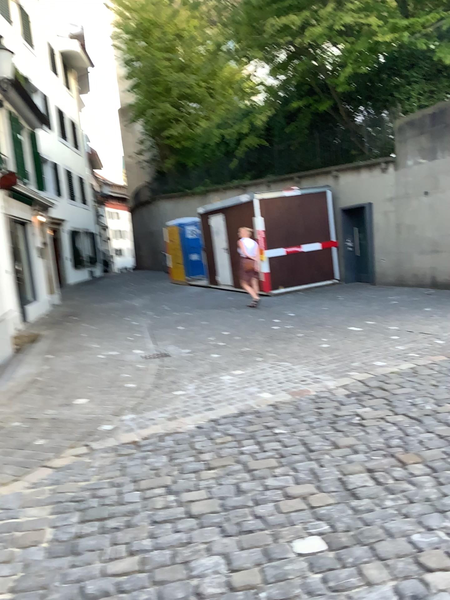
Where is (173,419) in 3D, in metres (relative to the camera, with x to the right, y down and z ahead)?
(-0.42, 1.06, 4.18)

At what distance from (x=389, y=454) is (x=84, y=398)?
3.09 m

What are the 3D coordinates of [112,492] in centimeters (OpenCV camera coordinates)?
(-66, 117, 295)

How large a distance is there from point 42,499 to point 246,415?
5.63 feet

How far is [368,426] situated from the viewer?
11.6 ft

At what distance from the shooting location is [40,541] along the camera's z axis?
252cm

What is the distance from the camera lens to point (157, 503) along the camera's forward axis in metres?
2.74

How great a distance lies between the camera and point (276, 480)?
2.87 metres

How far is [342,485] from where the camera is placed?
2.72 meters

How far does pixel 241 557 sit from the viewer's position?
2.19m

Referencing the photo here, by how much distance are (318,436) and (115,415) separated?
6.20 ft

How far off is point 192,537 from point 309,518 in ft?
1.89

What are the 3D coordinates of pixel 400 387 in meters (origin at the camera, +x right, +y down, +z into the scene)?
(1.54, 0.81, 4.33)

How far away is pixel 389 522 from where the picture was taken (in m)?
2.31

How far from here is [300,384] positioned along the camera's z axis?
477 centimetres

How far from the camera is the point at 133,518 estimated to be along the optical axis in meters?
2.62
